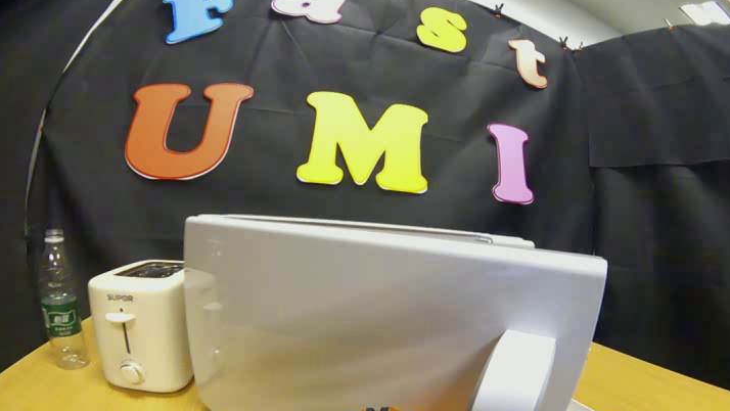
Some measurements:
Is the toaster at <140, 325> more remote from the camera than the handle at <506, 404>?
Yes

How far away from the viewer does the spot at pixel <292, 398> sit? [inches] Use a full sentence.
Relative to the camera, the spot at pixel <292, 398> sits at a depth of 6.8 inches.

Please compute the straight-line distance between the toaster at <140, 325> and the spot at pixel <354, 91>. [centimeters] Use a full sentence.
The toaster at <140, 325> and the spot at pixel <354, 91> are 79.7 centimeters apart.

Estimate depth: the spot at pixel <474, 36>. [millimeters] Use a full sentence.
The spot at pixel <474, 36> sits 1020 millimeters from the camera.

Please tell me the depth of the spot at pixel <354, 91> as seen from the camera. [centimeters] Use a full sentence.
The spot at pixel <354, 91> appears at a camera distance of 86.3 centimeters.

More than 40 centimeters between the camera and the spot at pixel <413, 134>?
Yes

